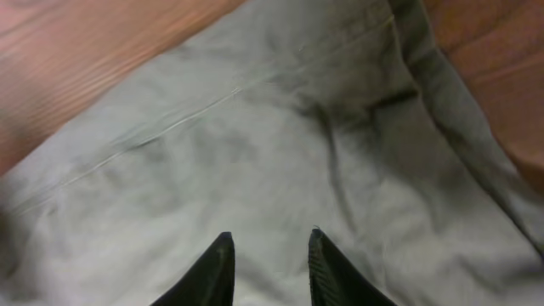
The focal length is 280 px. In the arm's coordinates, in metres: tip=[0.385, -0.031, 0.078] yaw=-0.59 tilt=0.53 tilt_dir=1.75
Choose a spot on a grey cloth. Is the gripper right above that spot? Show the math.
Grey cloth: at (299, 124)
Going straight down, the gripper lands at: (323, 198)
Gap right in the image: about -0.016 m
Gap up in the image: about 0.048 m
Image right, in the arm's axes = (cos(yaw), sin(yaw)) = (cos(-0.59), sin(-0.59)) = (0.831, -0.556)
Image up, in the arm's axes = (-sin(yaw), cos(yaw)) = (0.556, 0.831)
Move = gap right * image right + gap up * image up = -0.016 * (0.831, -0.556) + 0.048 * (0.556, 0.831) = (0.013, 0.049) m
Goal = tip + move = (0.385, -0.031) + (0.013, 0.049) = (0.398, 0.018) m
Length of the move = sqrt(0.013^2 + 0.049^2) = 0.051 m
Lined up (within 0.02 m)? 0.051 >= 0.02, so no
